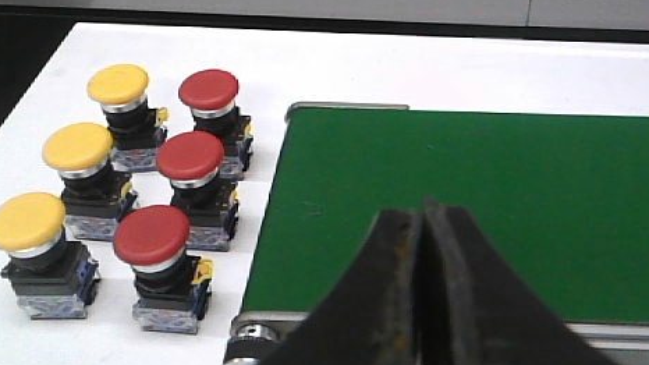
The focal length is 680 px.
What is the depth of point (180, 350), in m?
0.388
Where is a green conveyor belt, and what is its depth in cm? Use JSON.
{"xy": [646, 220], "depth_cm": 37.5}
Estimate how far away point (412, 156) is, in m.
0.410
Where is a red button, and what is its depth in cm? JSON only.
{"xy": [152, 234], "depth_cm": 35.6}
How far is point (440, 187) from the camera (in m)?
0.392
